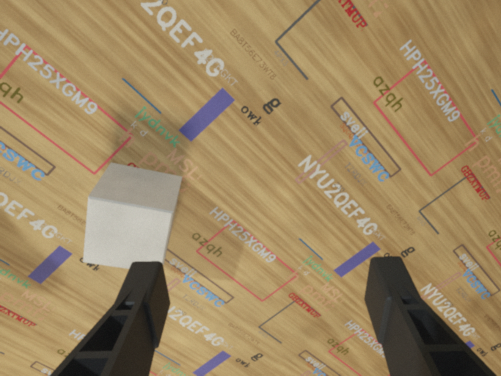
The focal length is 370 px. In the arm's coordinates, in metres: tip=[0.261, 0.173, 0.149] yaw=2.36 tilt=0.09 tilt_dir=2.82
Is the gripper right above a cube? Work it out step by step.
Cube: at (130, 216)
Going straight down, the gripper lands at: (247, 136)
Offset right in the image: about -0.068 m
Offset up in the image: about -0.027 m
Image right, in the arm's axes = (cos(yaw), sin(yaw)) = (cos(2.36), sin(2.36)) = (-0.710, 0.704)
Image up, in the arm's axes = (-sin(yaw), cos(yaw)) = (-0.704, -0.710)
Move = offset right * image right + offset up * image up = -0.068 * (-0.710, 0.704) + (-0.027) * (-0.704, -0.710) = (0.067, -0.029) m
New position = tip + move = (0.261, 0.173) + (0.067, -0.029) = (0.328, 0.144) m
Length of the move = sqrt(0.067^2 + (-0.029)^2) = 0.073 m
Lined up (within 0.02 m)? 0.073 >= 0.02, so no
